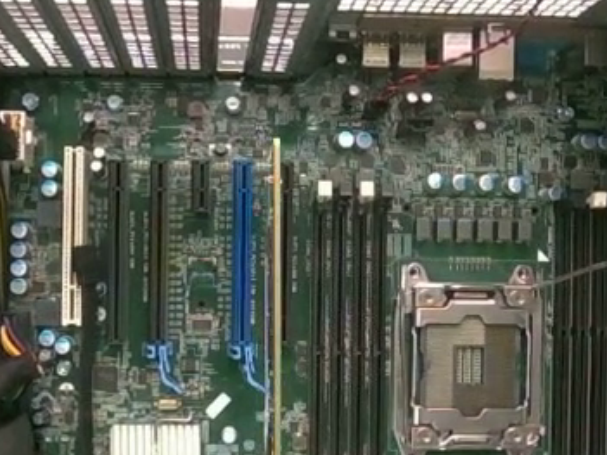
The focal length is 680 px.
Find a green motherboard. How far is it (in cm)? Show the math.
Position in the image: (440, 180)
Edge pixels: (18, 315), (554, 328)
Span in pixels = √((554 − 18)² + (328 − 315)²) = 536 px
Real span ≈ 26.9 cm
Distance = focal length × real span ÷ span in pixels = 680 × 26.9 ÷ 536 = 34.1 cm
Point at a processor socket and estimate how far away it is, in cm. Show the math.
Position in the image: (467, 350)
Edge pixels: (467, 284), (467, 450)
Span in pixels = 450 − 284 = 166 px
Real span ≈ 8.4 cm
Distance = focal length × real span ÷ span in pixels = 680 × 8.4 ÷ 166 = 34.4 cm
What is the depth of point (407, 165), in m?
0.345
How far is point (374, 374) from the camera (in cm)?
34.1
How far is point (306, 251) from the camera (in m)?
0.343
